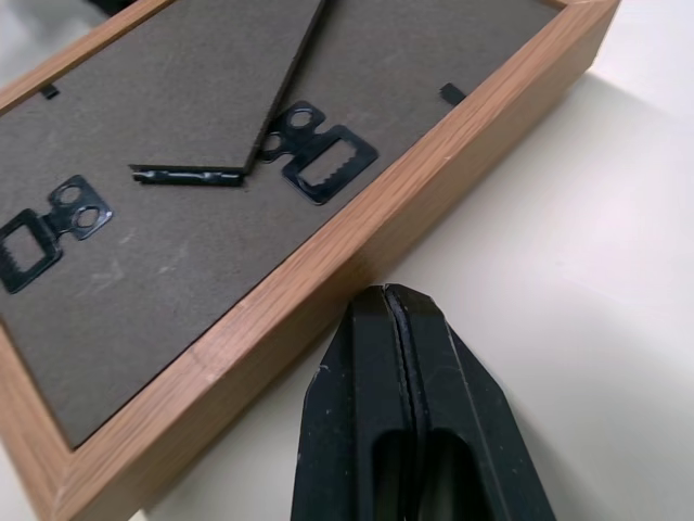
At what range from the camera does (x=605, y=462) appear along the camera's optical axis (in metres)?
0.092

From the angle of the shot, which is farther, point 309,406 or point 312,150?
point 312,150

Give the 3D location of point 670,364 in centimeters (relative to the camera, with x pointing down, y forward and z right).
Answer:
(2.4, 10.0, 7.8)

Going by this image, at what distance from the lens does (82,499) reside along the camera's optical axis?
2.69 inches

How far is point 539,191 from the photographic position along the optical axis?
12.3cm

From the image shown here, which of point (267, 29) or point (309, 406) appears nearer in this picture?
point (309, 406)

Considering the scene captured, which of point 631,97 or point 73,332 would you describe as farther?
point 631,97

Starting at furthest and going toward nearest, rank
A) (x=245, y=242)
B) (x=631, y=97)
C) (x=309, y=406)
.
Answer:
1. (x=631, y=97)
2. (x=245, y=242)
3. (x=309, y=406)

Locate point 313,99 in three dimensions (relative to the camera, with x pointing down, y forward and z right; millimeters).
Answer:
(-41, 108, -7)

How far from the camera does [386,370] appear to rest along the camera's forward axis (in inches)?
2.55

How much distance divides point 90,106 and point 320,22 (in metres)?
0.069

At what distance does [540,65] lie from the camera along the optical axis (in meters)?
0.101

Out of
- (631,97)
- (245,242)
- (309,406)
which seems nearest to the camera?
(309,406)

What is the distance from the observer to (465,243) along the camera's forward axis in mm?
118

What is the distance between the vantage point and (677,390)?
97 millimetres

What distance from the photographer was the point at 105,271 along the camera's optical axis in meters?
0.091

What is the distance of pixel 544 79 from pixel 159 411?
0.111m

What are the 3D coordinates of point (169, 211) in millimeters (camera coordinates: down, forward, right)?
(-11, 97, -39)

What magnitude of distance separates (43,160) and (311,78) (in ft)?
0.239

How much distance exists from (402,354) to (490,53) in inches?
3.19

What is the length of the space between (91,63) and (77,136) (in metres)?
0.029

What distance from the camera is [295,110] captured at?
107 millimetres

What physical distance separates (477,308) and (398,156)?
0.044 m
